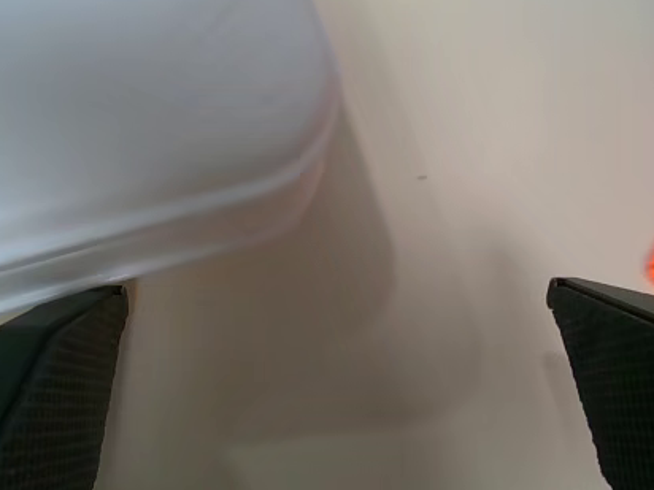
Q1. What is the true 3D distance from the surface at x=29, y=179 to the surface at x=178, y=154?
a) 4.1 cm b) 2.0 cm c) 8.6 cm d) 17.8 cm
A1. b) 2.0 cm

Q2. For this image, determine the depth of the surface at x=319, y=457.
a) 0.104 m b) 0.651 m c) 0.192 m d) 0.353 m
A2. a) 0.104 m

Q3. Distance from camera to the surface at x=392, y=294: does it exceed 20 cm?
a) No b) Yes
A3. a) No

